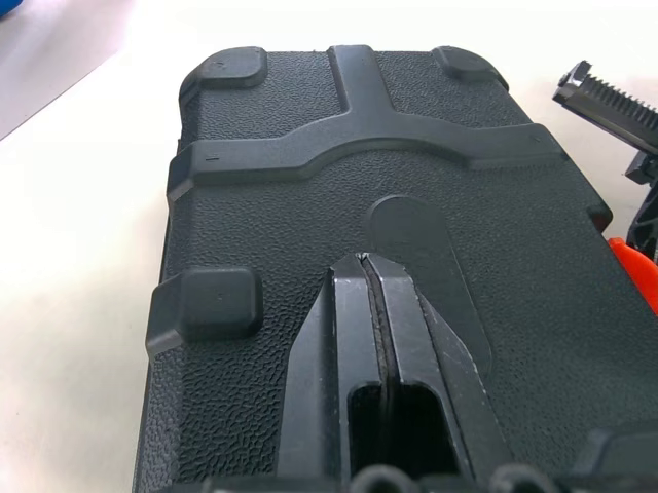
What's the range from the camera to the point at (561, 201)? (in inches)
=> 4.9 inches.
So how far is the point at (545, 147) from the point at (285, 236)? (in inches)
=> 3.7 inches.
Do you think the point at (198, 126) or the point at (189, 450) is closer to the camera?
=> The point at (189, 450).
